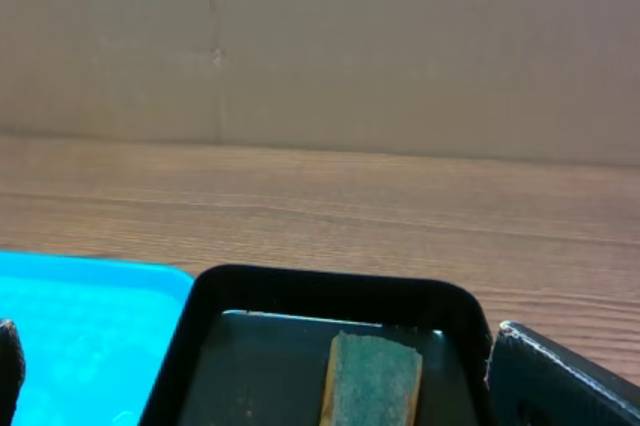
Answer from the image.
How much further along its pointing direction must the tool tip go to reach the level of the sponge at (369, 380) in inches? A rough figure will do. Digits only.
5

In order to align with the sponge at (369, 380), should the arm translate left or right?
right

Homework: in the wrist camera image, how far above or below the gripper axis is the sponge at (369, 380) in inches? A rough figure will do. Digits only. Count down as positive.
6

